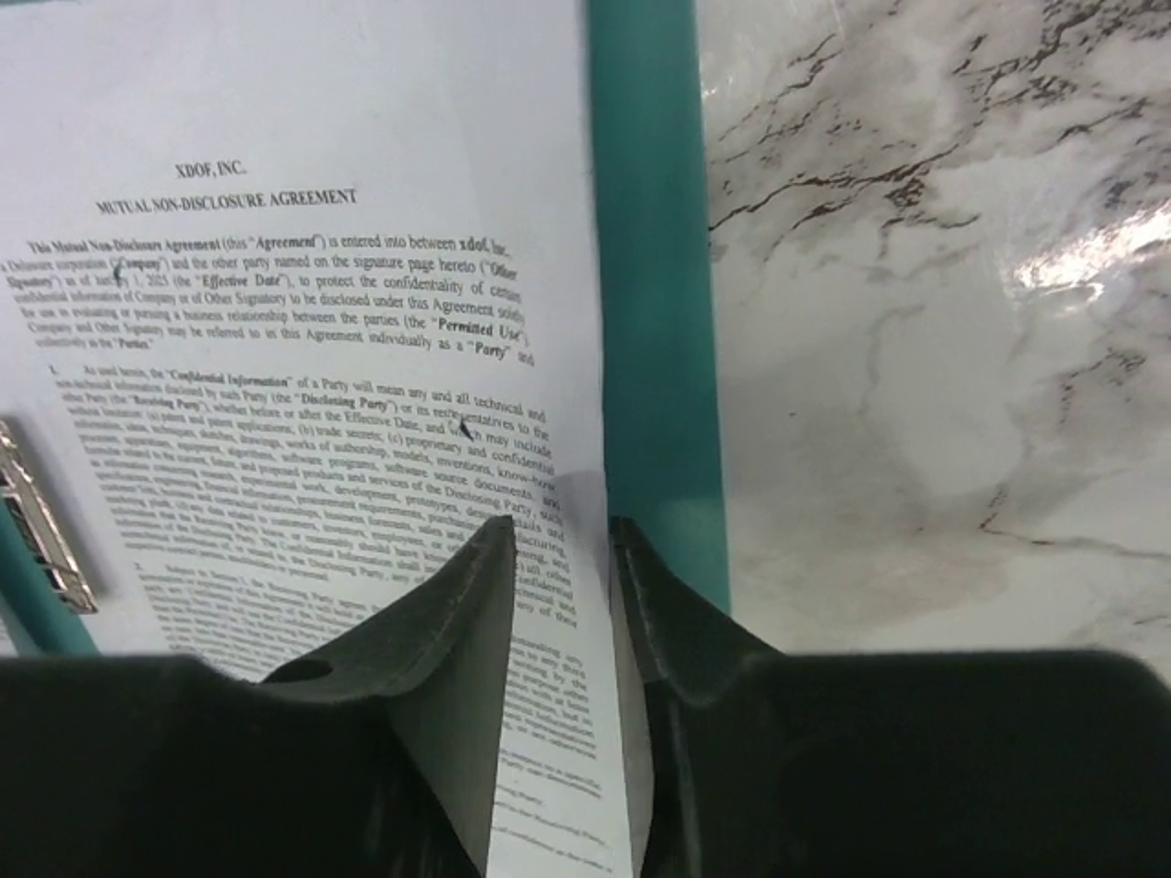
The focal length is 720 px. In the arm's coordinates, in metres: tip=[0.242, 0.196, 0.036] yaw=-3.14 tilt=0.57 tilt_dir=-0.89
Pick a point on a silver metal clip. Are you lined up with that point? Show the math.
Silver metal clip: at (26, 503)
Going straight down, the gripper lands at: (594, 496)
Offset right in the image ~ -0.190 m
Offset up in the image ~ -0.032 m
Image right, in the arm's axes = (cos(yaw), sin(yaw)) = (cos(-3.14), sin(-3.14)) = (-1.000, -0.002)
Image up, in the arm's axes = (-sin(yaw), cos(yaw)) = (0.002, -1.000)
Move = offset right * image right + offset up * image up = -0.190 * (-1.000, -0.002) + (-0.032) * (0.002, -1.000) = (0.190, 0.032) m
Goal = tip + move = (0.242, 0.196) + (0.190, 0.032) = (0.432, 0.228) m
Length of the move = sqrt(0.190**2 + 0.032**2) = 0.193 m
Lined up (within 0.02 m)? 0.193 >= 0.02, so no
